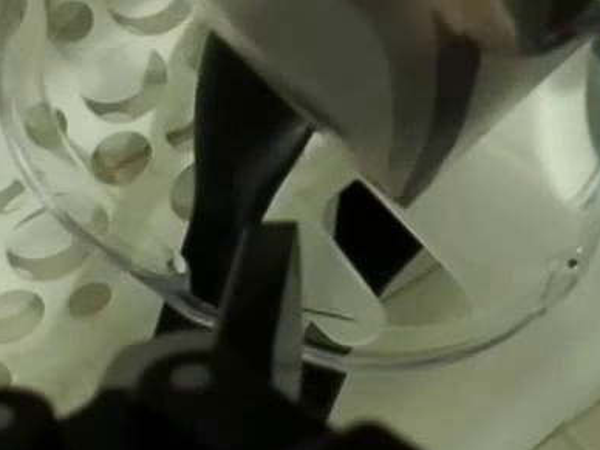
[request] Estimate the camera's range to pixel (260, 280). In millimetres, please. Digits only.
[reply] 138
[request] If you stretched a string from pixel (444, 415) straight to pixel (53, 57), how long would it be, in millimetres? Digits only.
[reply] 134
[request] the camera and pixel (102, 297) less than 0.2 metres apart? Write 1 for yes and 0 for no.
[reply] 0
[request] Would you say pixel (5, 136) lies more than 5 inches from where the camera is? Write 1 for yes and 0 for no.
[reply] 1
